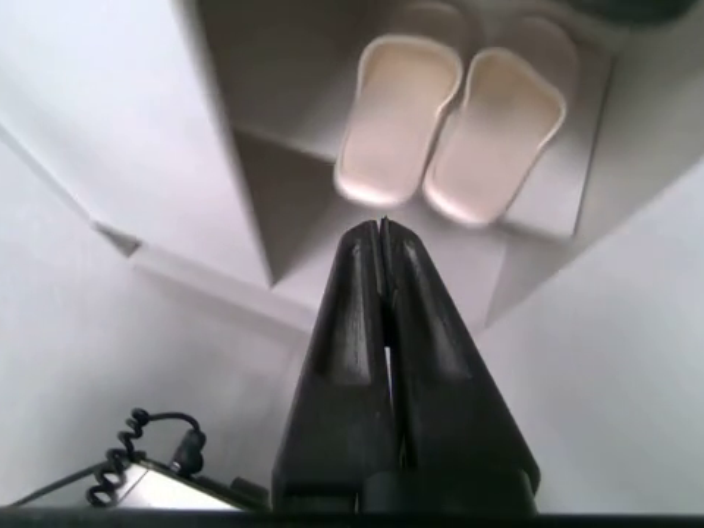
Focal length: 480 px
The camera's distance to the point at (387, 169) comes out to 425 mm.
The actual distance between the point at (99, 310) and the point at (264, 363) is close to 288 mm.
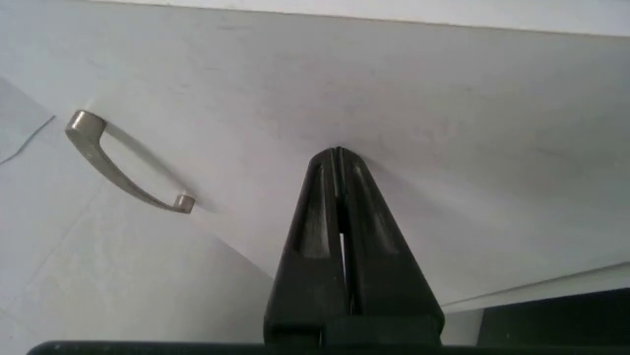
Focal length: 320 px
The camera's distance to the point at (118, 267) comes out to 924 mm.
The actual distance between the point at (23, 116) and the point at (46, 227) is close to 541 mm.
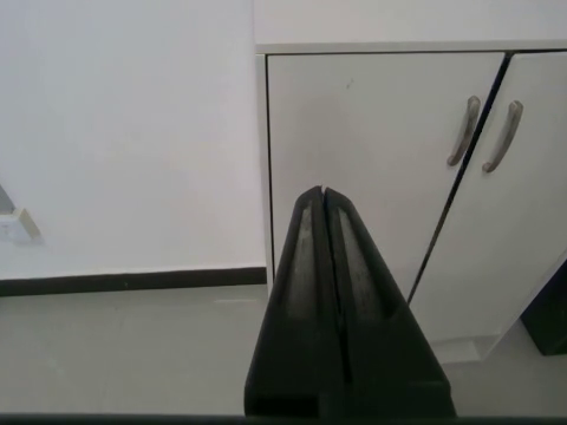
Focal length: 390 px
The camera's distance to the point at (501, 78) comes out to 433 mm.
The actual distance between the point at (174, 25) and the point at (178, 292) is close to 720 mm.
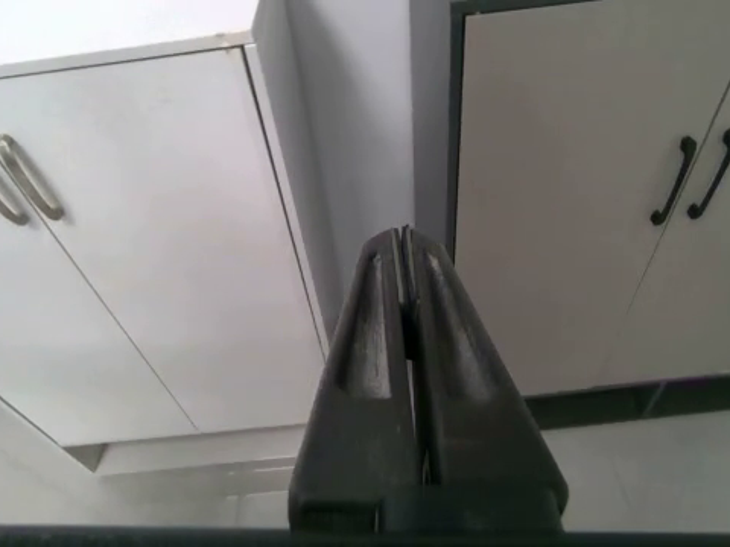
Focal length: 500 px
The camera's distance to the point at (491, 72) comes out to 502 mm.
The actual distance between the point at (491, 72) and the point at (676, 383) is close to 884 mm.
